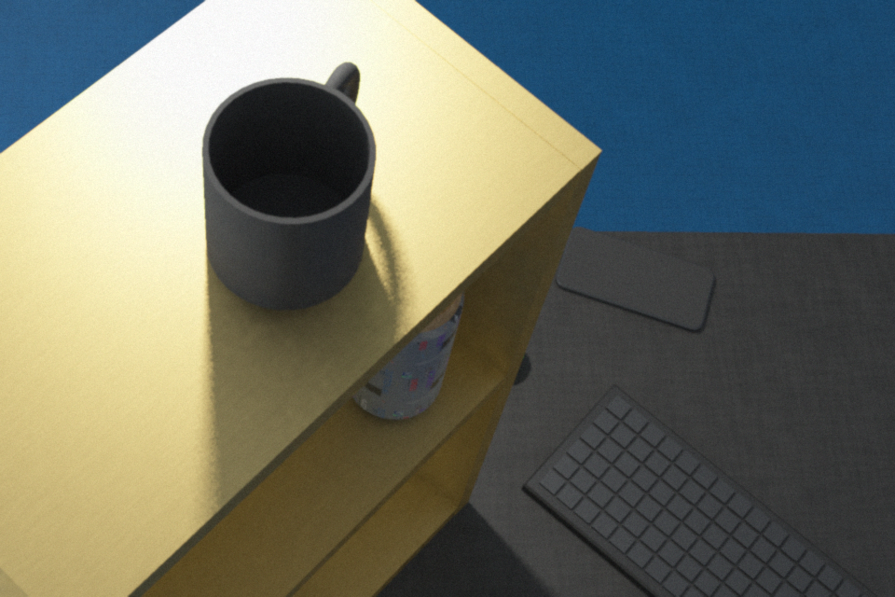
Prompt: Is it the mug at (288, 174) or the phone at (635, 279) that's farther from the camera?
Response: the phone

Prompt: Is it the spot at pixel (109, 65) or the spot at pixel (621, 535) that's farther from the camera?
Response: the spot at pixel (109, 65)

Prompt: Is it the spot at pixel (342, 218) or the spot at pixel (792, 457) that's farther from the camera?
Response: the spot at pixel (792, 457)

